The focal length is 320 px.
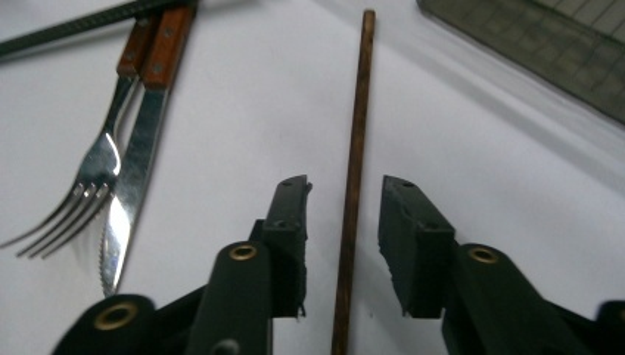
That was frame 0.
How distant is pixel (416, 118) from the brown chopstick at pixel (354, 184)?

4.6 centimetres.

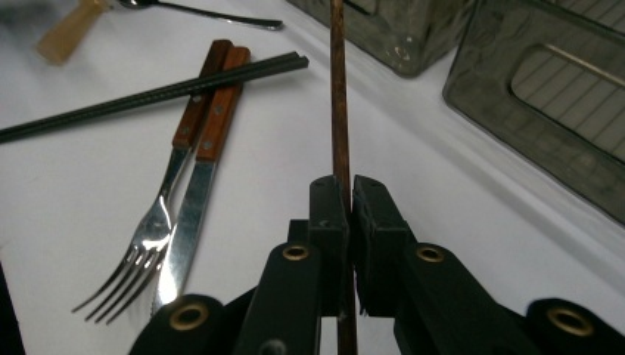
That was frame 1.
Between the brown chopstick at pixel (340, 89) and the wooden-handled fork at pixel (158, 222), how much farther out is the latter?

6.7 centimetres.

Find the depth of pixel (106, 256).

17.7 centimetres.

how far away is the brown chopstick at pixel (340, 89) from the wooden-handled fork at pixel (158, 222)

13.0 centimetres.

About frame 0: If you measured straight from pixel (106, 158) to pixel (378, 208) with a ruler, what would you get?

13.3 centimetres.

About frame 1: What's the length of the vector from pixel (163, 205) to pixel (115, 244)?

3.4 centimetres.

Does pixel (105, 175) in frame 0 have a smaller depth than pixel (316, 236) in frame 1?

Nope.

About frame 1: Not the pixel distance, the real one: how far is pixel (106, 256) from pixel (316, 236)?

15.7 centimetres.

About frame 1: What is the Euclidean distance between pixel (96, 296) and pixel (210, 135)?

10.6 centimetres.

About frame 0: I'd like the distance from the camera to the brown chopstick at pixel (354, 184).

14.2 centimetres.

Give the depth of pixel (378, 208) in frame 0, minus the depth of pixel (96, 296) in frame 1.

-2.9 centimetres.

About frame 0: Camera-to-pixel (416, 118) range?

15.4 centimetres.

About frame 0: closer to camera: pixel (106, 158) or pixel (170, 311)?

Pixel (170, 311).

